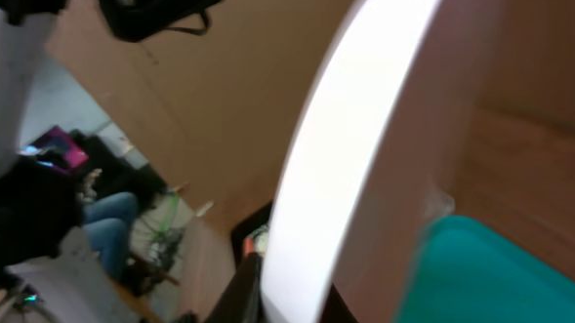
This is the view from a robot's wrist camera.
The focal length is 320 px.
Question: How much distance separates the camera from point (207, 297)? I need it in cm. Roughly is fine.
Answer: ~67 cm

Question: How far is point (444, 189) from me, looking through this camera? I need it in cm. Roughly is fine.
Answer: ~55 cm

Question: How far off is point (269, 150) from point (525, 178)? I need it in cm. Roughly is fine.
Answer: ~65 cm

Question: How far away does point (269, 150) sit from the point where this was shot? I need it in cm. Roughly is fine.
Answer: ~98 cm

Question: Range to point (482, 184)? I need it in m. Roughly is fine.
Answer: ~0.52 m

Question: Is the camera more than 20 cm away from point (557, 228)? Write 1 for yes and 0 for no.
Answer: 1

